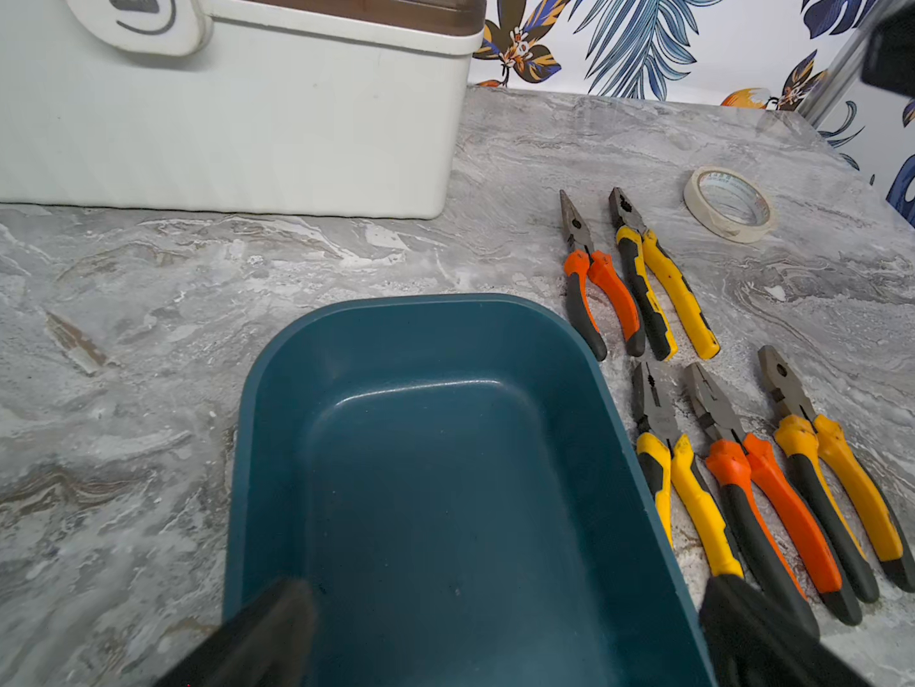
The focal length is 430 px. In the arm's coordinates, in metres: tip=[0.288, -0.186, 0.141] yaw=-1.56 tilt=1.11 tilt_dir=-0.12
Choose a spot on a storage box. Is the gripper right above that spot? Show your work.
Storage box: at (468, 465)
Going straight down, the gripper lands at: (442, 649)
Offset right in the picture ≈ 0.008 m
Offset up in the picture ≈ 0.083 m
Picture right, in the arm's axes = (cos(yaw), sin(yaw)) = (cos(-1.56), sin(-1.56)) = (0.011, -1.000)
Picture up, in the arm's axes = (-sin(yaw), cos(yaw)) = (1.000, 0.011)
Move = offset right · picture right + offset up · picture up = 0.008 · (0.011, -1.000) + 0.083 · (1.000, 0.011) = (0.083, -0.007) m
New position = tip + move = (0.288, -0.186) + (0.083, -0.007) = (0.371, -0.193) m
Distance to move = √(0.083² + (-0.007)²) = 0.083 m
Lined up (within 0.02 m)? 0.083 ≥ 0.02, so no
